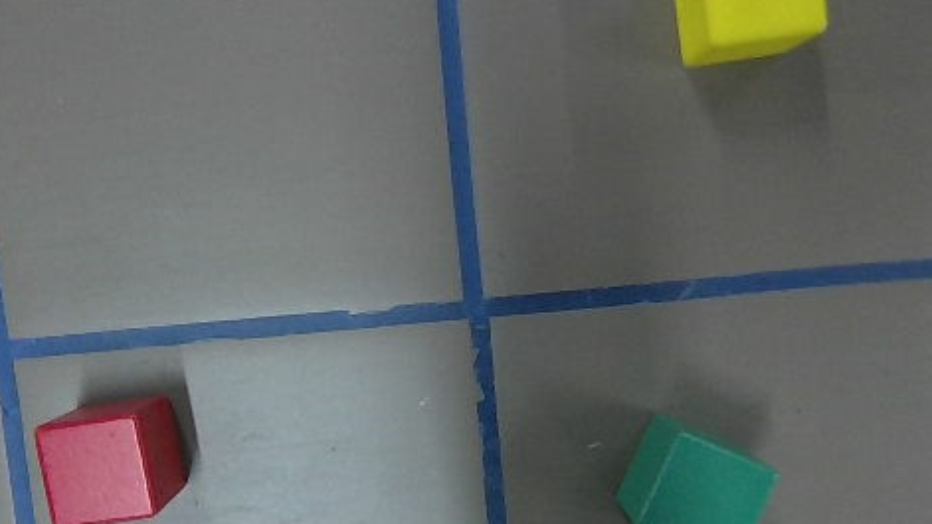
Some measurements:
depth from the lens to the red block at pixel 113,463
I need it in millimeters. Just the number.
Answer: 416
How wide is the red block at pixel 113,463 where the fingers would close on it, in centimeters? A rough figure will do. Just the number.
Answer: 6
